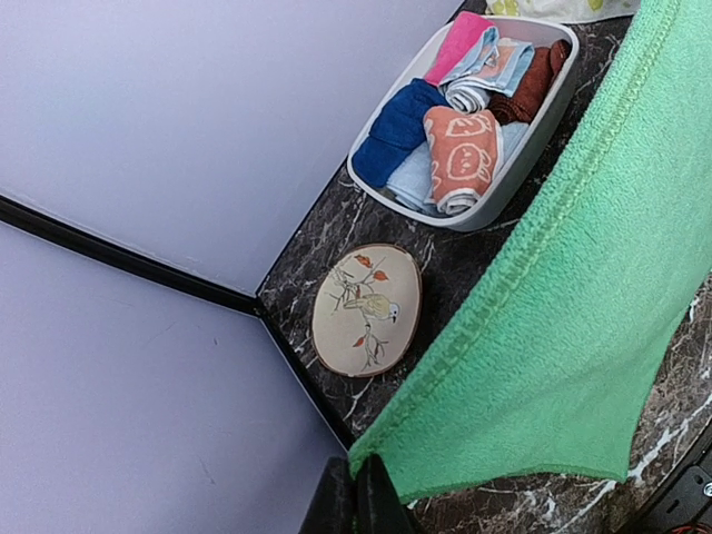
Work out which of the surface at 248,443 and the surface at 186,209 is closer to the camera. the surface at 248,443
